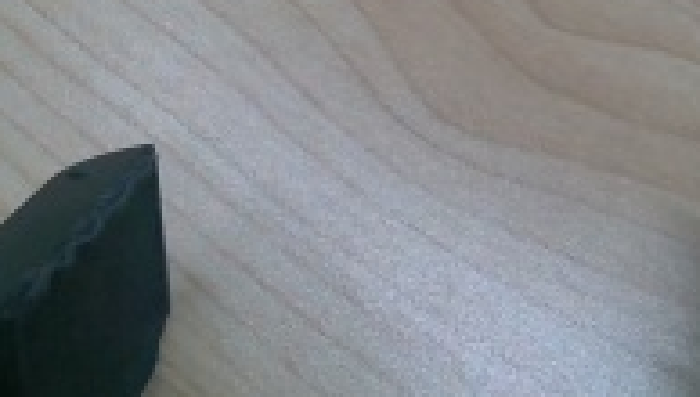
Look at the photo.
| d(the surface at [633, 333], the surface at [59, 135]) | 8.5cm |
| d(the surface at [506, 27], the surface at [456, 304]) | 4.6cm |
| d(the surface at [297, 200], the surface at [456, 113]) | 2.7cm |
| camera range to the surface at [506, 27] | 12.2cm |
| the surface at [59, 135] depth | 11.8cm |
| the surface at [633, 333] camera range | 10.0cm |
